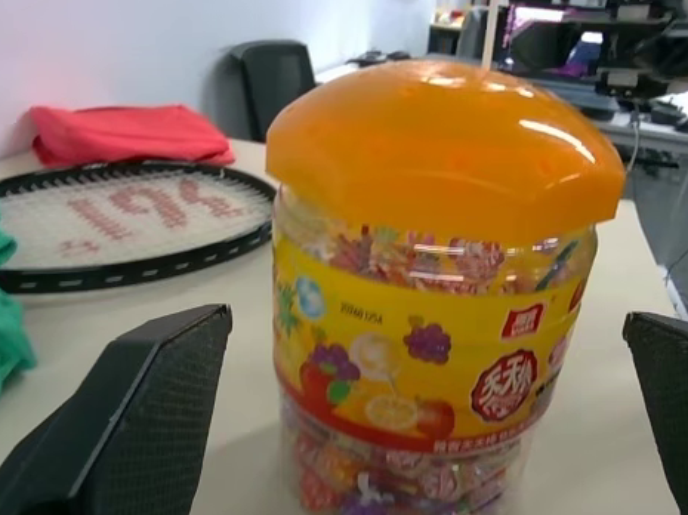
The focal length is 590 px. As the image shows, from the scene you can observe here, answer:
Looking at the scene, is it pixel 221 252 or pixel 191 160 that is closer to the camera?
pixel 221 252

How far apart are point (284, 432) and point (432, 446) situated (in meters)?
0.074

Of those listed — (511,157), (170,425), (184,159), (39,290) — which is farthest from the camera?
(184,159)

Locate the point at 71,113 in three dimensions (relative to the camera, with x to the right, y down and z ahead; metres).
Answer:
(-0.330, -0.175, 0.744)

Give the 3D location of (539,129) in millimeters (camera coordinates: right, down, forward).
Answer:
(60, -40, 179)

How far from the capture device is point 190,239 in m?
0.551

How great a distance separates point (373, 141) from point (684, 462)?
0.124m

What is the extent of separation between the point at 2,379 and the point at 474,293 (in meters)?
0.283

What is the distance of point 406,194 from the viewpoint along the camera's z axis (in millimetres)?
171

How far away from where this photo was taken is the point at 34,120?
747 mm

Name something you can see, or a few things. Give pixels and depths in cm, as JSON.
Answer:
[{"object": "jar", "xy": [438, 318], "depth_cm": 18.2}]

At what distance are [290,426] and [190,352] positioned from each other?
168 millimetres

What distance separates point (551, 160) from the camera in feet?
0.569

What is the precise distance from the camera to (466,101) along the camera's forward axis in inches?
7.23

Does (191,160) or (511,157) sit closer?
(511,157)

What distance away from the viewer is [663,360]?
0.285 feet

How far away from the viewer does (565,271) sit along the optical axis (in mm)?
186

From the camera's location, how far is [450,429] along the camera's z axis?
0.660ft
